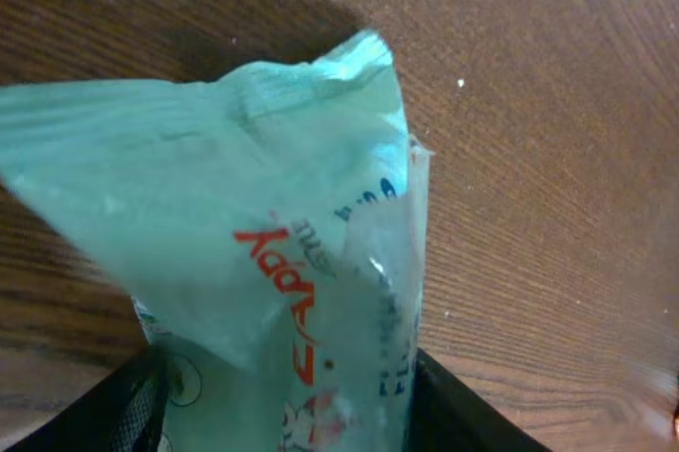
- wrist camera vertical offset from the gripper axis to the mint wipes pack
[meters] Reply in plain English.
- Around 0.041 m up, I think.
- Could you tell me how far to the left or right the mint wipes pack is from the fingers? [meters] Reply in plain English.
- About 0.008 m to the left, I think.
